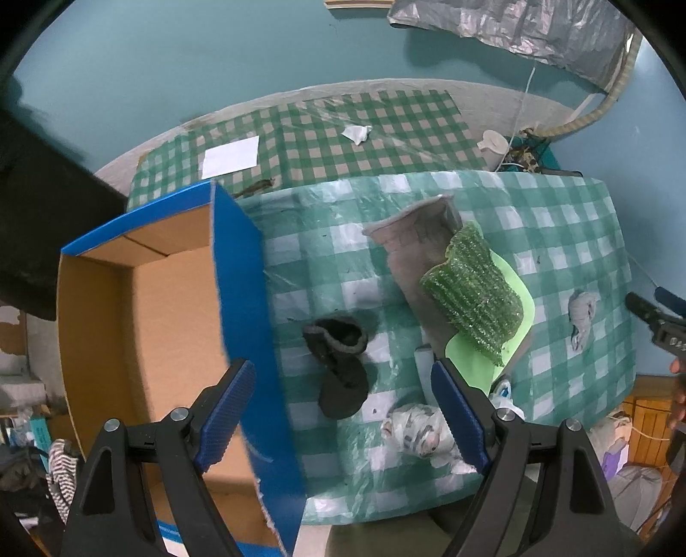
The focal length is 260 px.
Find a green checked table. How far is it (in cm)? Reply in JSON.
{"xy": [557, 223], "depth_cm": 26.6}
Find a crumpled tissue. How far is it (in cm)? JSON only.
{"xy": [355, 133], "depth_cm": 65.1}
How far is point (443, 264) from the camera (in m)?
0.184
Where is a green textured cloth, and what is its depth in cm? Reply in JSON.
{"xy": [476, 295], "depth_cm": 19.2}
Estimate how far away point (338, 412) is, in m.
0.212
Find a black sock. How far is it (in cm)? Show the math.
Pixel: (340, 368)
Opposite edges: (330, 316), (353, 415)
Apparent span = √((353 − 330)² + (415 − 316)²) = 102 px
Real span ≈ 9.1 cm
Distance from the camera = focal length × real span ÷ apparent span = 260 × 9.1 ÷ 102 = 23.2 cm
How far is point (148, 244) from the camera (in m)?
0.222
